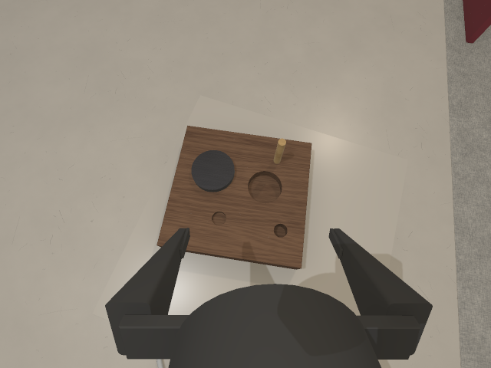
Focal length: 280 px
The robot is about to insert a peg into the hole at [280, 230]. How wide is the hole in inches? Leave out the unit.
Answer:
0.6
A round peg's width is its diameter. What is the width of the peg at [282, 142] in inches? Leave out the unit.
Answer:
0.3
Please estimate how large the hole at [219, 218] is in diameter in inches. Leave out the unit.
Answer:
0.6
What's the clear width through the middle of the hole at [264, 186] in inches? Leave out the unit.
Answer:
1.6
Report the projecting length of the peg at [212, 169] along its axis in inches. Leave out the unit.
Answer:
0.3
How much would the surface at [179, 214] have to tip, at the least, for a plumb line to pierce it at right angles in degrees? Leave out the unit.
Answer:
0
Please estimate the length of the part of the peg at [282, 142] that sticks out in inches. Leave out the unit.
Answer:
1.8
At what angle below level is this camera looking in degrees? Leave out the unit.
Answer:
71
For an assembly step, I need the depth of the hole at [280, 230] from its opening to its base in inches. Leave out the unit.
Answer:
0.6
